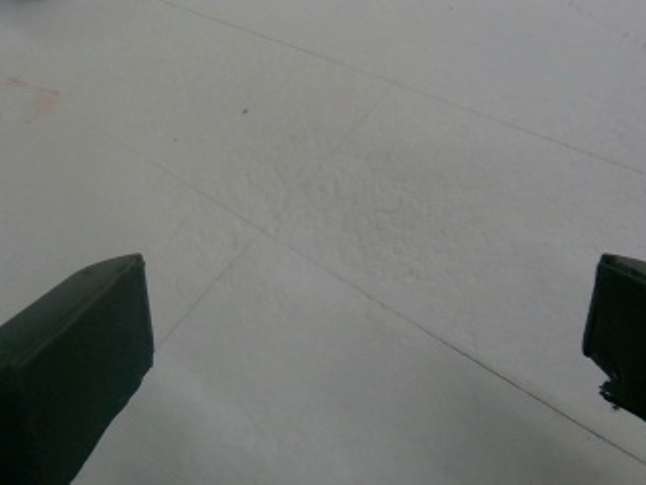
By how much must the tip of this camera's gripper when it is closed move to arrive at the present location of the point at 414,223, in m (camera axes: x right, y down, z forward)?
(0.024, -0.013, 0.049)

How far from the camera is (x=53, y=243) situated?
0.594 feet

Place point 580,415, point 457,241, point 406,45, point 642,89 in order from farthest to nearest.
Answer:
point 406,45 > point 642,89 > point 457,241 > point 580,415

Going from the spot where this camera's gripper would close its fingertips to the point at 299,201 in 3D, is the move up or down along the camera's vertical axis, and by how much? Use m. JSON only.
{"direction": "up", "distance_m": 0.023}

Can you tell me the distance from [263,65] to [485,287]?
152 mm

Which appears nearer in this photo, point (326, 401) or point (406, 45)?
point (326, 401)

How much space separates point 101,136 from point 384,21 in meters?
0.152

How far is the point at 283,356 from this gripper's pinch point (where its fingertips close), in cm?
5.0

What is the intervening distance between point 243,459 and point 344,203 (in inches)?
3.74

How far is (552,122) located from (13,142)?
0.250 meters

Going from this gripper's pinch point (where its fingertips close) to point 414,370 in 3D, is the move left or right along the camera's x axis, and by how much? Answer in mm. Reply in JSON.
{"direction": "right", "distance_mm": 19}

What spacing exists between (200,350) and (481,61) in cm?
17.2

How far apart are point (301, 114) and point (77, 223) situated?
0.351 ft

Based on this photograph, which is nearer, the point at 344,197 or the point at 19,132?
the point at 344,197

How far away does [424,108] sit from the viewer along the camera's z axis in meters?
0.190

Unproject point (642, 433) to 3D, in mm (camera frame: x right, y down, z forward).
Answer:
(88, 53, 119)

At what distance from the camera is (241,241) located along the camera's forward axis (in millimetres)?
168

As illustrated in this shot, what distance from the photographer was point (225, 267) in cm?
16.4

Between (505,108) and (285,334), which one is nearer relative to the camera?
(285,334)

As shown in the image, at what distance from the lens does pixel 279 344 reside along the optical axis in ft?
0.479

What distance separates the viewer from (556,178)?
16.3cm

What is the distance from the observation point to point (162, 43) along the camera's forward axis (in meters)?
0.242

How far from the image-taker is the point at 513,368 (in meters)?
0.132

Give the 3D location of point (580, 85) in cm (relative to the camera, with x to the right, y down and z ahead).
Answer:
(10.9, -6.7, 18.4)

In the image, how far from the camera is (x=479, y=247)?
0.153 meters

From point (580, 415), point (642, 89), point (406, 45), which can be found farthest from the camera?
point (406, 45)

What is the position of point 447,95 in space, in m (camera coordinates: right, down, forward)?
(0.054, -0.064, 0.192)
